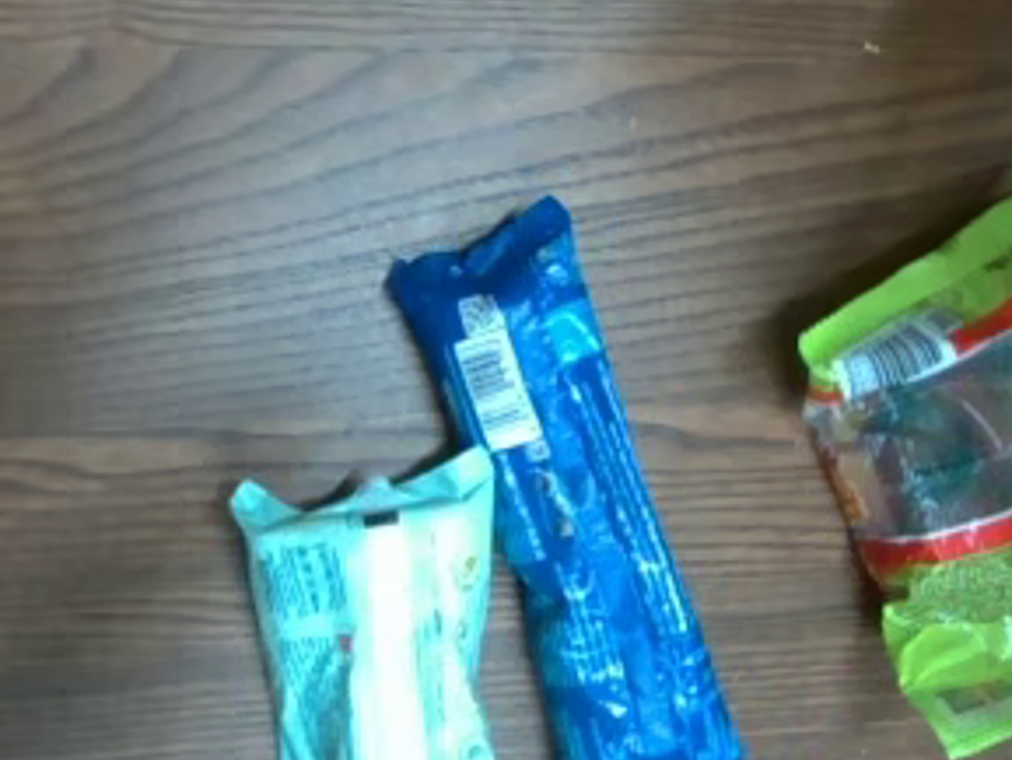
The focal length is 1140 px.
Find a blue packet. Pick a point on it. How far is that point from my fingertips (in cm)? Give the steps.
Where the fingertips would meet: at (395, 693), depth ~ 9.5 cm
Blue packet: at (498, 309), depth ~ 35.2 cm
Forward = object depth - fingertip depth = 35.2 - 9.5 = 25.7 cm
Right of the fingertips ~ 2.9 cm
Down from the fingertips ~ -2.8 cm
Total distance = sqrt(forward**2 + right**2 + down**2) = sqrt(25.7**2 + 2.9**2 + (-2.8)**2) = 26.0 cm
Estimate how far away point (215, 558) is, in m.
0.360
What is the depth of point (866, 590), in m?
0.402
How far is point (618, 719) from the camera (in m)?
0.353
